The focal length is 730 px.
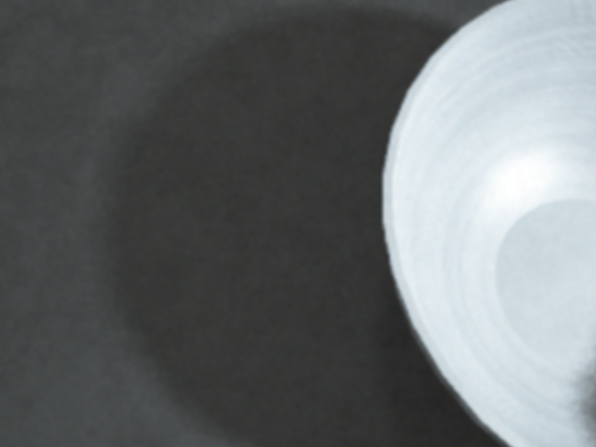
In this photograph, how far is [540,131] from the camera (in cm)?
31.0

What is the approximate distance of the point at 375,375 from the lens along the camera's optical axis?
0.29m

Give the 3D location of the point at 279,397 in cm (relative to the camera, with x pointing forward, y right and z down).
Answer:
(28.2, -0.7, 6.8)

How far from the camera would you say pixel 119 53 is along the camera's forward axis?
341mm

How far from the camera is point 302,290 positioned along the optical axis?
0.983ft

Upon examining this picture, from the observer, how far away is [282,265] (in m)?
0.30

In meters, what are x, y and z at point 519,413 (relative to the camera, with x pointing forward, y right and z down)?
(0.258, 0.080, 0.069)

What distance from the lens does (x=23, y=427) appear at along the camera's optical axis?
0.28 meters

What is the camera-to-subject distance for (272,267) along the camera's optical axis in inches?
11.93

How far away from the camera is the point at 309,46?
0.35 m

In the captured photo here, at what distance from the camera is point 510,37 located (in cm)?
27.7
